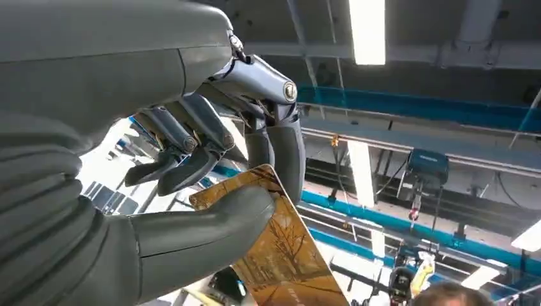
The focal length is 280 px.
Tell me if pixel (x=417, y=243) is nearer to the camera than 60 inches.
no
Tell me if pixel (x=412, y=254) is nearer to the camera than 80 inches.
no
